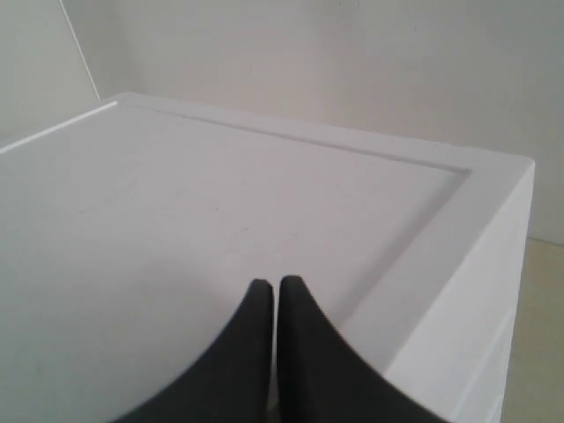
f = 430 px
| the surface at (354, 87) rearward offset from the surface at (304, 381) | 18.5 in. |
| farther from camera (the surface at (203, 367) vs the surface at (373, 338)) | The surface at (373, 338). |
| the surface at (508, 86) or the surface at (362, 389) farther away | The surface at (508, 86). |
| sensor-to-surface at (69, 39) distance | 36.7 in. |
